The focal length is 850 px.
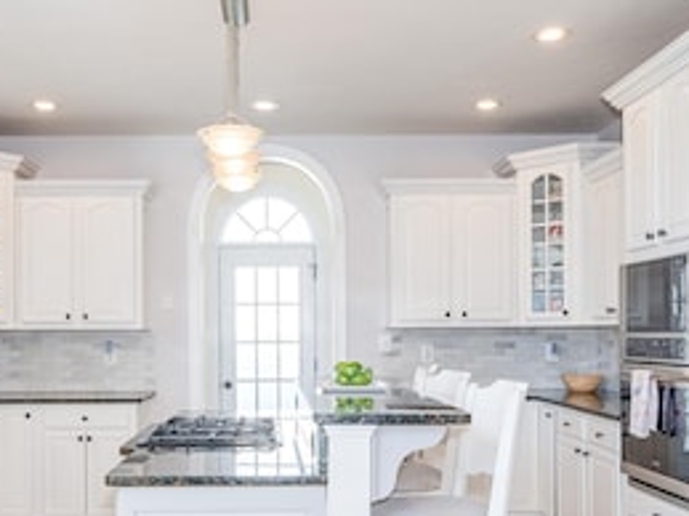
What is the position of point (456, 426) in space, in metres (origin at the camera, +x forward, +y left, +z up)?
(2.90, -0.37, -0.58)

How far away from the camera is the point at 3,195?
5.46m

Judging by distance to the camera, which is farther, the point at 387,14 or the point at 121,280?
the point at 121,280

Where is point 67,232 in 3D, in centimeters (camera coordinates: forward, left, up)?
(562, 189, 17)

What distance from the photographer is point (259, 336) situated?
6855 mm

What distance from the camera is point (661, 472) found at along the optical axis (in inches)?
147

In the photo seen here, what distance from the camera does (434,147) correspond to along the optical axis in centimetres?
637

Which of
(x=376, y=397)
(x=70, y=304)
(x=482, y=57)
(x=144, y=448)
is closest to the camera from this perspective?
(x=144, y=448)

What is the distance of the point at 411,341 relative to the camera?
615cm

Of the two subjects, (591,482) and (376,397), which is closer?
(376,397)

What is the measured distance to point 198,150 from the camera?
6.12m

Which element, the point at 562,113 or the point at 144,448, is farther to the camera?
the point at 562,113

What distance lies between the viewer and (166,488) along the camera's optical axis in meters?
2.36

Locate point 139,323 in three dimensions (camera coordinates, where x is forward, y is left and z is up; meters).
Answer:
(5.60, 1.40, -0.45)

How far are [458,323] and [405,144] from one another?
1384 millimetres

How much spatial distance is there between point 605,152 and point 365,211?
1655 mm

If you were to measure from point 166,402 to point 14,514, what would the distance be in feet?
4.28

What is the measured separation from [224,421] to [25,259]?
264 centimetres

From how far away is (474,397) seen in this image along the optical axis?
2968 mm

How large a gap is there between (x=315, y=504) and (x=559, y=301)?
367 centimetres

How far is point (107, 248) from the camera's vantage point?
5.62m

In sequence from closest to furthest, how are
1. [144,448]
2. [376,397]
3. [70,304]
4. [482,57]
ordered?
[144,448] < [376,397] < [482,57] < [70,304]

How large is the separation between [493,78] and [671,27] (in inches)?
39.5
